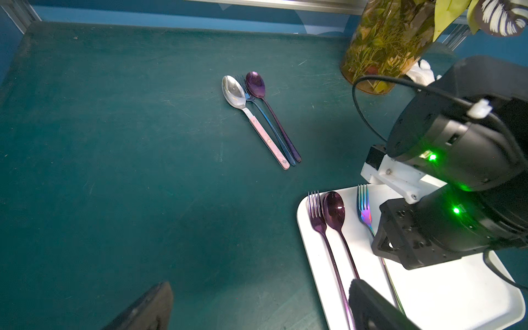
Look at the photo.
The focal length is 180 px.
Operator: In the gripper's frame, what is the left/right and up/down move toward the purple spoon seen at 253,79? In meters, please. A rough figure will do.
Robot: That's 0.01 meters left and 0.08 meters up.
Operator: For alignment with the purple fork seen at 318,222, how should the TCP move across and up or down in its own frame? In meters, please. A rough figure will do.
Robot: Aligning the claw with the purple fork seen at 318,222 in gripper coordinates takes 0.08 meters right and 0.09 meters down.
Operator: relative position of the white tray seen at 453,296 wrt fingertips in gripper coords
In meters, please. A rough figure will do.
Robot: That's 0.28 meters right, 0.18 meters down and 0.10 meters forward.
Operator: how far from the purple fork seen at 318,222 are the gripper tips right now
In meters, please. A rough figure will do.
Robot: That's about 0.20 meters.
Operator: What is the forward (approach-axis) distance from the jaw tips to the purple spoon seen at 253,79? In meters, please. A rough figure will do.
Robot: Still 0.34 meters.
